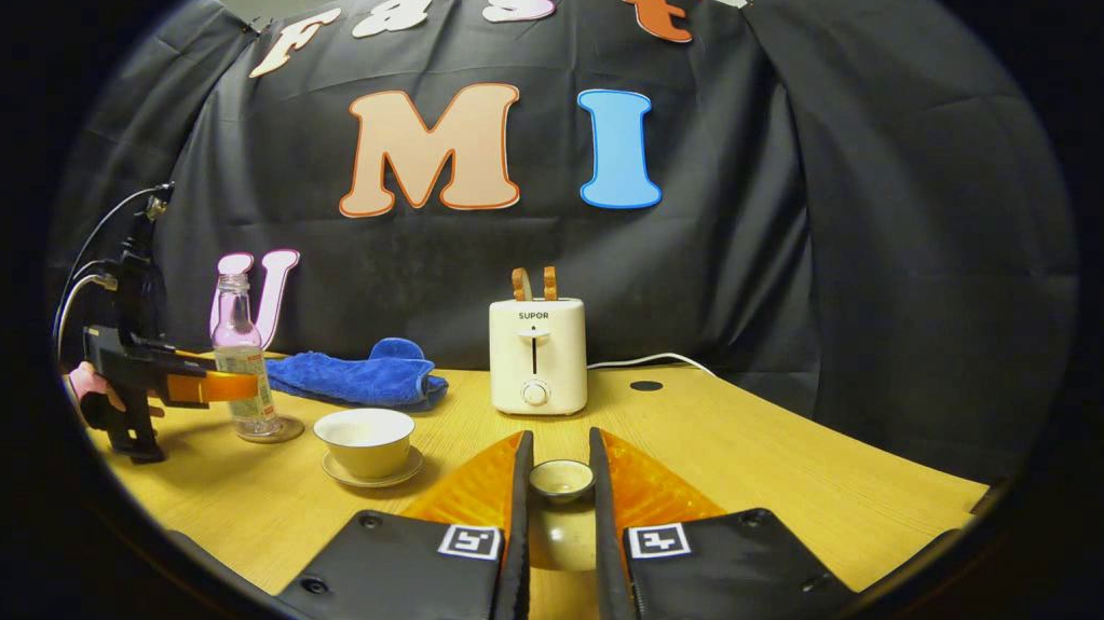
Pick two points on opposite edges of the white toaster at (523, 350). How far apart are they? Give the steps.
Physical size ≈ 12.4 cm
Opposite edges: (489, 350), (585, 350)
Apparent size = 585 - 489 = 96 px
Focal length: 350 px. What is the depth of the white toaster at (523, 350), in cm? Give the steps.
Depth = focal length · physical size / apparent size = 350 · 12.4 / 96 = 45.2 cm
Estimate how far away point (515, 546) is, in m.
0.062
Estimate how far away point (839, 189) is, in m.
0.507
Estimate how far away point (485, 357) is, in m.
0.697
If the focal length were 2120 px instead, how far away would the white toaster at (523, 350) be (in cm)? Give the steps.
Depth = focal length · physical size / apparent size = 2120 · 12.4 / 96 = 273.8 cm
